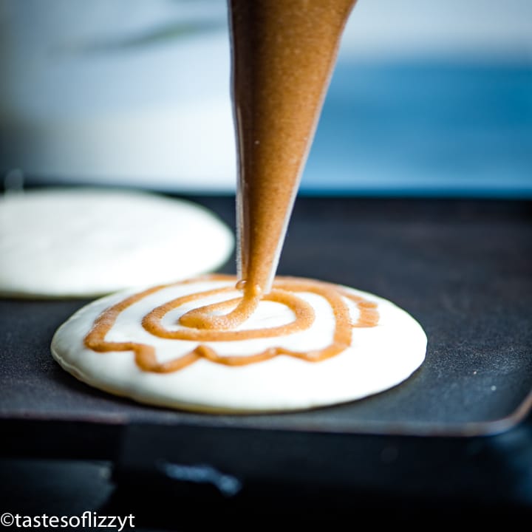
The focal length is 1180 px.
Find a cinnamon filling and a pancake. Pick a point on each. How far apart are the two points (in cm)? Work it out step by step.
Cinnamon filling: at (237, 311), depth ≈ 37.2 cm
Pancake: at (247, 355), depth ≈ 35.0 cm
Difference across the image ≈ 1.3 cm
Depth difference = 37.2 - 35.0 = 2.2 cm
Distance = √(difference across the image² + depth difference²) = √(1.3² + 2.2²) = 2.6 cm
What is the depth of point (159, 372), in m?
0.35
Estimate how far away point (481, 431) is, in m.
0.32
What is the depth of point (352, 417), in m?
0.34
